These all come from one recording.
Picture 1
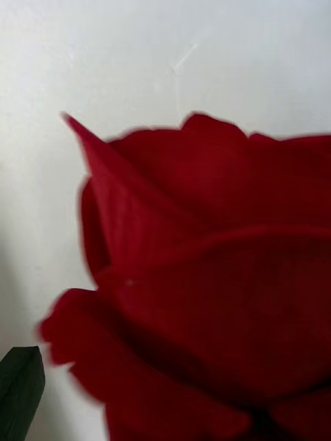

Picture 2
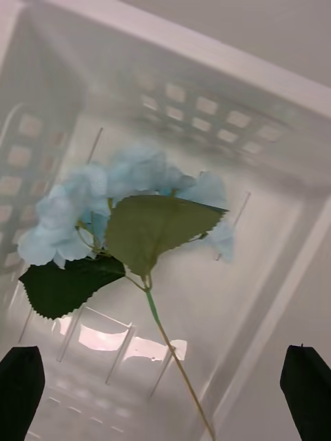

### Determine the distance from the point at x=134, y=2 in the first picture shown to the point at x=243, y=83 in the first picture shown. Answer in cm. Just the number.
4.5

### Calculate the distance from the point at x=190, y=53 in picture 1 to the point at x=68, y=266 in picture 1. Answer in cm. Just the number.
9.1

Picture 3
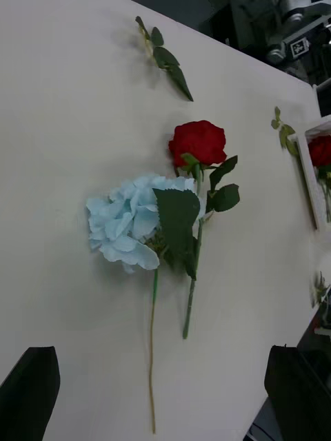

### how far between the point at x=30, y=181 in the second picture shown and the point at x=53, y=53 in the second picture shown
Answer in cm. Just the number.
10.8

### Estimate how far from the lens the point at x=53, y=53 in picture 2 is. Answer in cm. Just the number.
19.4

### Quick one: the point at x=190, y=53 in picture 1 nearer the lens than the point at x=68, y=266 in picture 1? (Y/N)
Y

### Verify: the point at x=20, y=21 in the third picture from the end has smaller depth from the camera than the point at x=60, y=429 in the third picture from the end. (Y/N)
Y

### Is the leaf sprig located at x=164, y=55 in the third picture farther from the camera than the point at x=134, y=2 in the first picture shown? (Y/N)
Y

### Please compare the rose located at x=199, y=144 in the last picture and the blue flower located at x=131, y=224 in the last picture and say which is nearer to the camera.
blue flower

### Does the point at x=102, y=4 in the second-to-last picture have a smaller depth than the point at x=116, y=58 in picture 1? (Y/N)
N

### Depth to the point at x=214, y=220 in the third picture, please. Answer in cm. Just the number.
47.5

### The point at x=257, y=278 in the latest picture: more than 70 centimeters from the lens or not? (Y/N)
N

